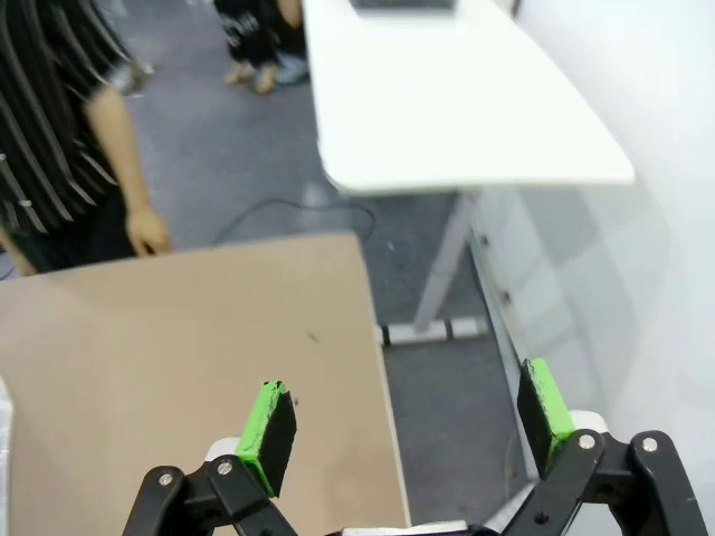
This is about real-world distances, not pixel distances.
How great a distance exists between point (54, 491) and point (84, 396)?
132 millimetres

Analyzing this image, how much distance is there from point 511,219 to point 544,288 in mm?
255

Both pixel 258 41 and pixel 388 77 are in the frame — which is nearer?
pixel 388 77

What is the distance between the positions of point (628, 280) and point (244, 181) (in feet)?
4.733

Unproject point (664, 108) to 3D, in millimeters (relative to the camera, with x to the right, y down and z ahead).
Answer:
(542, -297, 509)

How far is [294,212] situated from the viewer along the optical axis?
5.066 ft

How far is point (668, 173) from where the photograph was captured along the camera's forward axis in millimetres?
536

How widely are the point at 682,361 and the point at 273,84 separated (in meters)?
2.087

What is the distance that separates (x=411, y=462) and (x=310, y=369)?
0.802 m

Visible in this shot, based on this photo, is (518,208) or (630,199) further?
(518,208)

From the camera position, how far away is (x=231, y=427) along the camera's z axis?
40.5 cm

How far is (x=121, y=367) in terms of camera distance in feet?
1.436

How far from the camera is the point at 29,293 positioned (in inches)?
19.41

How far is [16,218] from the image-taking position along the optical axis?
522 mm

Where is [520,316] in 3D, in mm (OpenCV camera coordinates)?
(508, 109, 1153)

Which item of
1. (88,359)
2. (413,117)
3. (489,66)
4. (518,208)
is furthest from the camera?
(518,208)

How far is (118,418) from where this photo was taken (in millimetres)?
404

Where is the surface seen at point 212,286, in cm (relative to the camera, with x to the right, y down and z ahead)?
(-17.6, 0.8, 49.9)

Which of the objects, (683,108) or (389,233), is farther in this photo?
(389,233)

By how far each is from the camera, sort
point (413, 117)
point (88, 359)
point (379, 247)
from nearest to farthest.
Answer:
point (88, 359) → point (413, 117) → point (379, 247)

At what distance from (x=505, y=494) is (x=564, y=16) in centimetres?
127.3

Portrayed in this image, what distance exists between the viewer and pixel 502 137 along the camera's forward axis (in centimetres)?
61.9

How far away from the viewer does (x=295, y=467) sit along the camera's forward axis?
385mm
